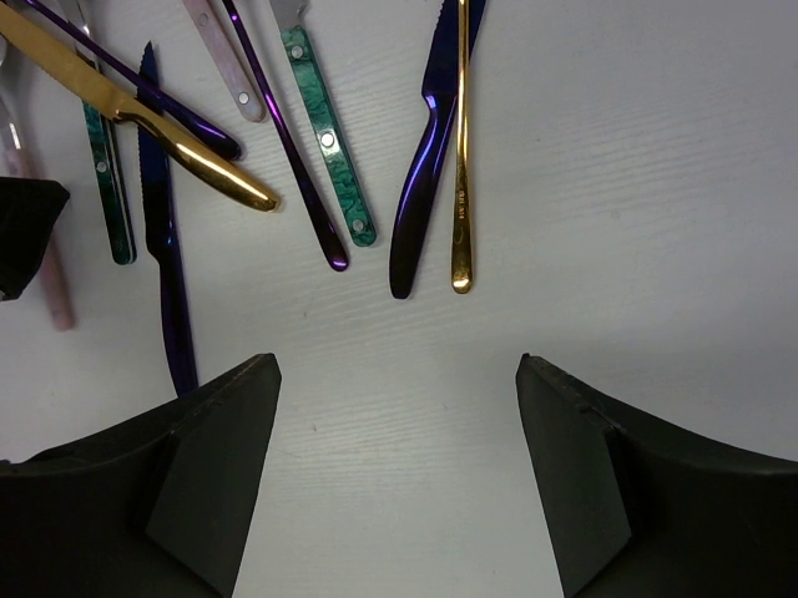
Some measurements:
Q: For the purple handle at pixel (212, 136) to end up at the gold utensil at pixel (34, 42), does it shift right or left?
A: left
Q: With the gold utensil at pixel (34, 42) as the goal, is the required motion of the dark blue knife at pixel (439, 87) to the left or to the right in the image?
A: left
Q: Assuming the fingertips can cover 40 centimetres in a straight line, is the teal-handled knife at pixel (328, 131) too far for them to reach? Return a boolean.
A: False
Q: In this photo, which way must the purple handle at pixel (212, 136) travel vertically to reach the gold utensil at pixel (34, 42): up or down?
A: up
